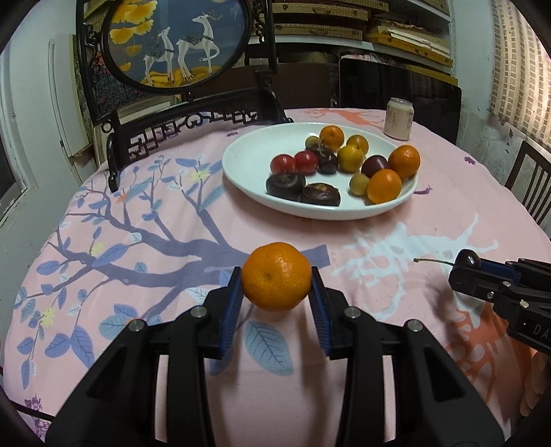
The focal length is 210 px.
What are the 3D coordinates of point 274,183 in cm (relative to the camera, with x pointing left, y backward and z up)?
(0.1, -21.5, 4.1)

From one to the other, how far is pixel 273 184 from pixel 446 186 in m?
0.27

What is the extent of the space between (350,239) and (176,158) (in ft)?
1.04

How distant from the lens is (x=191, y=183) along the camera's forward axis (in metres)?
0.28

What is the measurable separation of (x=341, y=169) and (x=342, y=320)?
239 millimetres

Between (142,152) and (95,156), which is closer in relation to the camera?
(142,152)

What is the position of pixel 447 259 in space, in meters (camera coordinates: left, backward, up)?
(-0.175, -0.163, -0.038)

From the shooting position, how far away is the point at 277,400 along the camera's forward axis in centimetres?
9.8

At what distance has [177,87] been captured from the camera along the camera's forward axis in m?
0.32

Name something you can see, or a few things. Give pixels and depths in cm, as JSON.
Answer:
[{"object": "white oval plate", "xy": [246, 161], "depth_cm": 29.0}, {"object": "mandarin", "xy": [276, 276], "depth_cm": 10.2}]

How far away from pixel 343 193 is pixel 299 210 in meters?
0.08

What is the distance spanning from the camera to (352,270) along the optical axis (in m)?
0.17

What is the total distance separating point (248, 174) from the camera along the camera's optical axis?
271 mm

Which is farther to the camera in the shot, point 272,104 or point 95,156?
point 95,156

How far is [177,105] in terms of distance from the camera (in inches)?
13.53

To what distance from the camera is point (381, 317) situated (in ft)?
0.44

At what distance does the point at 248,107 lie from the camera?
429 mm

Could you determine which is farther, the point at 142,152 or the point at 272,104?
the point at 272,104
